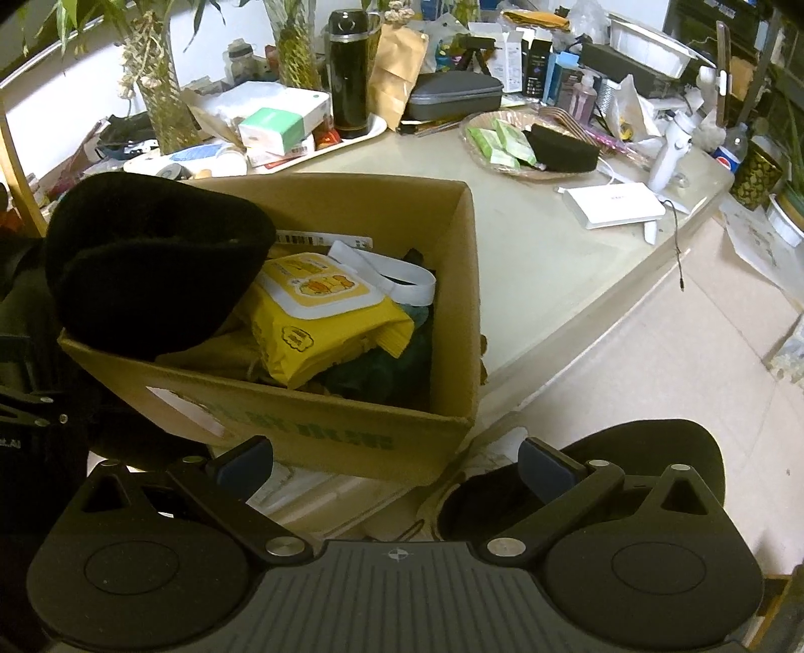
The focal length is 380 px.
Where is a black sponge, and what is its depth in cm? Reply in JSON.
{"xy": [562, 152], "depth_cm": 51.2}
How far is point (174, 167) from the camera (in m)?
0.490
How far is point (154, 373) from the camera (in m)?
0.171
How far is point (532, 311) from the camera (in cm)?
41.0
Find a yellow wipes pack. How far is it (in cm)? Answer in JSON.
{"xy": [314, 316], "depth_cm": 19.5}
